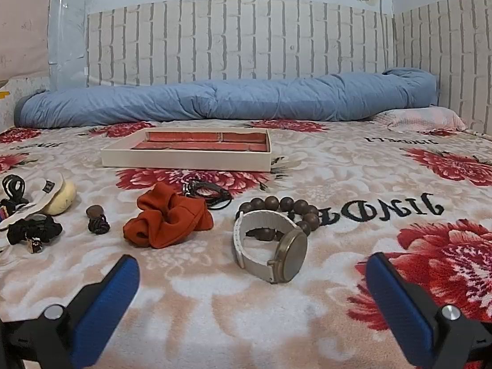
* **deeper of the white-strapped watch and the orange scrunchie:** The orange scrunchie
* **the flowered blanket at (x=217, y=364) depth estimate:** 12.2 centimetres
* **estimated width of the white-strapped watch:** 6.7 centimetres
